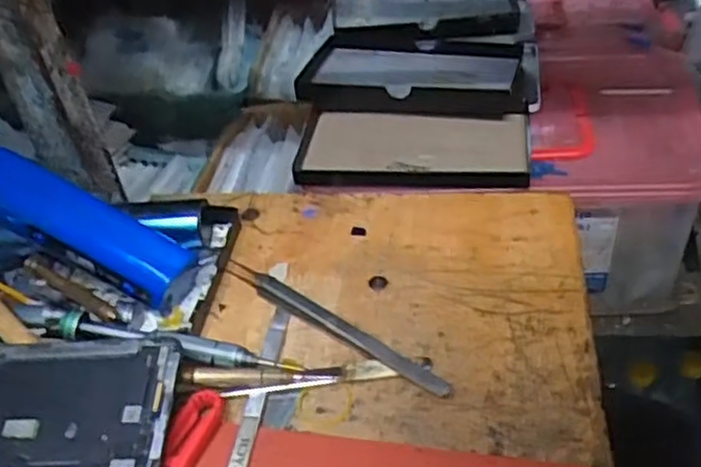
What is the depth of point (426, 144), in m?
0.548
